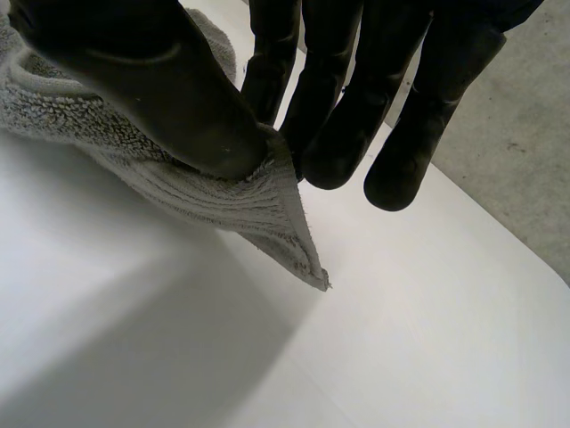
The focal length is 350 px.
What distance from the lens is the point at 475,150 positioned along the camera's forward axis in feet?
1.97

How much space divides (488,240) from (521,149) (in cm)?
16.3

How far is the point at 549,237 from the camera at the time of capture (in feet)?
1.92

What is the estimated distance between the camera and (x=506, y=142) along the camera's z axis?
572mm

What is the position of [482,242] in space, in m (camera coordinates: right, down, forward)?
(0.298, 0.046, 0.519)

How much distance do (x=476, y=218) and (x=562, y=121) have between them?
7.36 inches

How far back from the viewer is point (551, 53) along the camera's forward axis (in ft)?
1.66

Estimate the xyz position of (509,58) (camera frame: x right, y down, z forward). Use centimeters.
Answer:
(35.0, -23.4, 53.3)

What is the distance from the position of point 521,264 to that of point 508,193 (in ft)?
0.42

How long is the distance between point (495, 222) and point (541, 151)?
13.2 centimetres

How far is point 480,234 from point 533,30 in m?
0.31

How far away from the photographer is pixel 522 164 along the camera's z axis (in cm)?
57.1

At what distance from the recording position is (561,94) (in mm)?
516

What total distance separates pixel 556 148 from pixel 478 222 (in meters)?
0.16

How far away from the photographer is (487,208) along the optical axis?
0.62 meters

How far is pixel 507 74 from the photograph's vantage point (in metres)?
0.54

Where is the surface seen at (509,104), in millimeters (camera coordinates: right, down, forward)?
(362, -169, 553)

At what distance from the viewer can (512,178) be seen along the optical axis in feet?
1.92
